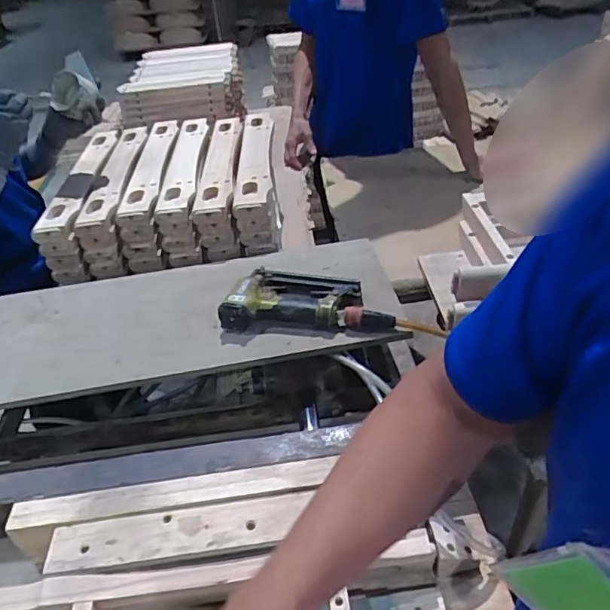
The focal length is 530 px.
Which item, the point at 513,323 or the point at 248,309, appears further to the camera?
the point at 248,309

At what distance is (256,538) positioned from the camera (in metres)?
0.601

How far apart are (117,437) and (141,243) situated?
14.42 inches

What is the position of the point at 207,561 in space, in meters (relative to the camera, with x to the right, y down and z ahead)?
(-0.108, 0.284, 0.588)

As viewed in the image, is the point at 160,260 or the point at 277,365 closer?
the point at 277,365

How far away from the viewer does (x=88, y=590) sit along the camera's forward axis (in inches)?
22.45

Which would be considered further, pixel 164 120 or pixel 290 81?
pixel 290 81

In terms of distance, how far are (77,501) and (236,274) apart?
1.432ft

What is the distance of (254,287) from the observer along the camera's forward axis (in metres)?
0.825

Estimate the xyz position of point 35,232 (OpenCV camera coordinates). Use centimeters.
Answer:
(-48.3, -13.0, 95.0)

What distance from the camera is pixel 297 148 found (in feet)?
4.979

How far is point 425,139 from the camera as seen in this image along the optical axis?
2666 millimetres

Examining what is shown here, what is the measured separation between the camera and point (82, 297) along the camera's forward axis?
0.907 m

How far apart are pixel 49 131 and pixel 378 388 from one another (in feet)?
2.734

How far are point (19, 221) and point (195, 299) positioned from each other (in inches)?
18.62

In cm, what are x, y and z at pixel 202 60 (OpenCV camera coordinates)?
(-27.5, -65.9, 143.2)

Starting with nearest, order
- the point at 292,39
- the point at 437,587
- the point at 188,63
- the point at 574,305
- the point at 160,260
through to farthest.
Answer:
the point at 574,305 → the point at 437,587 → the point at 160,260 → the point at 188,63 → the point at 292,39

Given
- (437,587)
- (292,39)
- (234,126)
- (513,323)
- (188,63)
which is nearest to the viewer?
(513,323)

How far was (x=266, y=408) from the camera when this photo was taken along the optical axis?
0.830m

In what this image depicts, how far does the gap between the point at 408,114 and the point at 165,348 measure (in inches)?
41.26

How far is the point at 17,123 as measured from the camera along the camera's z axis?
0.915m

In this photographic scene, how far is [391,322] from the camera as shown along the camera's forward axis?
0.767 meters

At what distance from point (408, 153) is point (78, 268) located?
0.949 metres
